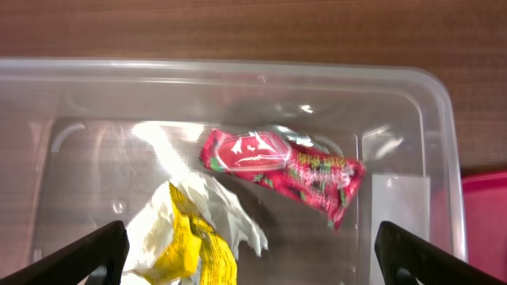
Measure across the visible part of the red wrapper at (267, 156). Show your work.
Physical size ~ 12.2 cm
Endpoints: (212, 130), (352, 198)
Apparent size = sqrt((352 - 212)**2 + (198 - 130)**2) = 156 px
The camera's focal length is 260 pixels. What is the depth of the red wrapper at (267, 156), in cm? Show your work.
Depth = focal length * physical size / apparent size = 260 * 12.2 / 156 = 20.3 cm
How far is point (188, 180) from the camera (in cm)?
19.6
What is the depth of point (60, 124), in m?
0.249
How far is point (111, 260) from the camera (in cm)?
8.4
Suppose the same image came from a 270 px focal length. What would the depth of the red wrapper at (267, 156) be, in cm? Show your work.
Depth = focal length * physical size / apparent size = 270 * 12.2 / 156 = 21.1 cm
